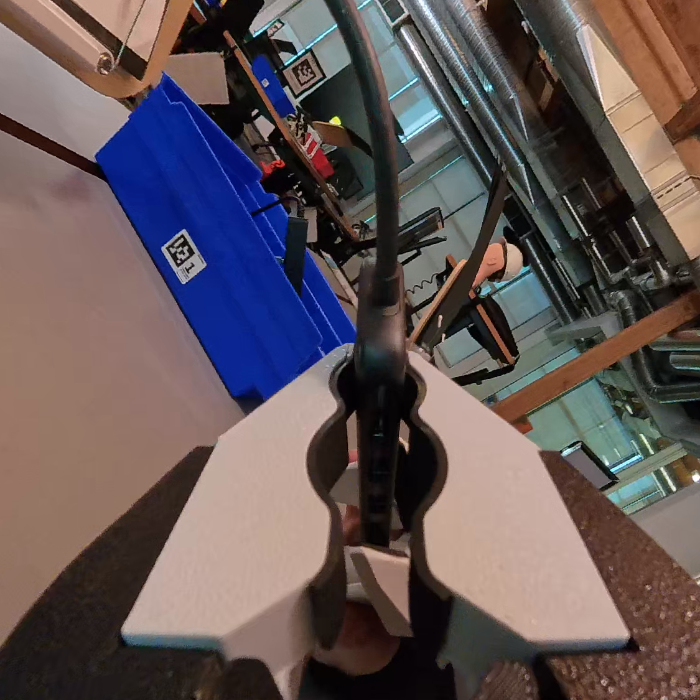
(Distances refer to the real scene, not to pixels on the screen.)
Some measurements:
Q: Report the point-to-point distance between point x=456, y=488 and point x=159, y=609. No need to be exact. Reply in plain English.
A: roughly 5 cm
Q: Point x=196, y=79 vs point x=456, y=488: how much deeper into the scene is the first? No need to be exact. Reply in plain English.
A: Looks like 323 cm.
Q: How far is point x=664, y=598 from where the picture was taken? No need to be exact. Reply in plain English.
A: Depth: 6 cm.
